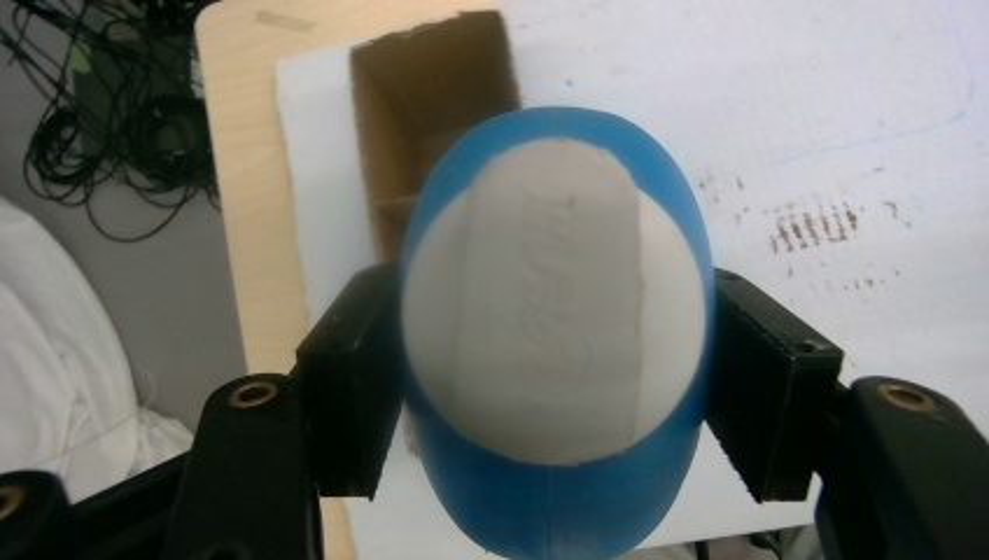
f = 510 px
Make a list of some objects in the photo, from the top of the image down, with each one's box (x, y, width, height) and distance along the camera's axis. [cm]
cardboard box: [350, 12, 170, 249]; 38.0 cm
white cloth: [0, 198, 191, 304]; 117.6 cm

